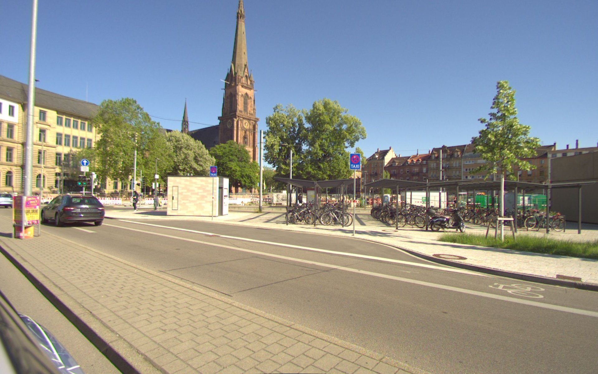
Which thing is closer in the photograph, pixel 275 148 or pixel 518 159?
pixel 518 159

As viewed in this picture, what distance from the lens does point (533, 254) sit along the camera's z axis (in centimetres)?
882

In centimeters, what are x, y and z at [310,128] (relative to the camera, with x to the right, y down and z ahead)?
(337, -1167, 6532)

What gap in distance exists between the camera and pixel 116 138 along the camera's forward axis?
60.0 metres

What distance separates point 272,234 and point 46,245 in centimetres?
725

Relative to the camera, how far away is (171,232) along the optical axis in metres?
13.7

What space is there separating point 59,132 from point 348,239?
80368 millimetres

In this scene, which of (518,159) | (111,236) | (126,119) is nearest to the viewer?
(518,159)

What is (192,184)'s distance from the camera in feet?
73.2

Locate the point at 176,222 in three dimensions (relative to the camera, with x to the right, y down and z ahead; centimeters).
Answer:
(-687, 208, 1815)

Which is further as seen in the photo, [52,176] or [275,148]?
[52,176]

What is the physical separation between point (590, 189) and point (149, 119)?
68.2 m

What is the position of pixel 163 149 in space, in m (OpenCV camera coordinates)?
(-27.40, -7.48, 65.26)

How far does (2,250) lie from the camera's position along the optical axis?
7706mm

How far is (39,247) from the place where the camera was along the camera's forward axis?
7867mm

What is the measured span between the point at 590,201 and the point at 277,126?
5090cm

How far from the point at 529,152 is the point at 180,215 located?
20235 mm

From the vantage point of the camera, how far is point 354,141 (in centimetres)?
6138

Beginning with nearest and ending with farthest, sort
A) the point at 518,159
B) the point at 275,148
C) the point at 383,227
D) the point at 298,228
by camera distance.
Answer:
1. the point at 518,159
2. the point at 298,228
3. the point at 383,227
4. the point at 275,148

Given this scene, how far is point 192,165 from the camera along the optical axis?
2810 inches

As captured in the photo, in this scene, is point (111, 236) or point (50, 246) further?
point (111, 236)

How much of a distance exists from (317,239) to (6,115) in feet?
251

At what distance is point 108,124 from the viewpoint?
197ft
